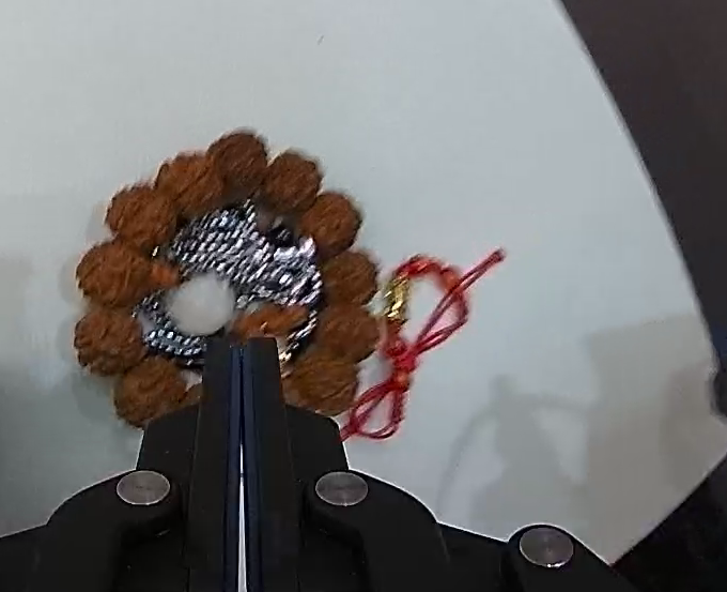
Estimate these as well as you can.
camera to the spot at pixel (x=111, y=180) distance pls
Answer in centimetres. 18.0 cm
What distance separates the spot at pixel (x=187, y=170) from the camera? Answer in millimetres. 173 mm
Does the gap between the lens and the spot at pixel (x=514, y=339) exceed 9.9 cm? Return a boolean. true
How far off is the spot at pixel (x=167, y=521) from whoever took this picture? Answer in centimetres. 7.6 cm
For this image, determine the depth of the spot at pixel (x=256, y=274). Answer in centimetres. 18.3 cm
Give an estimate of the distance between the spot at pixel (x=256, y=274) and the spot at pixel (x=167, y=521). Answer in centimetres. 11.3 cm
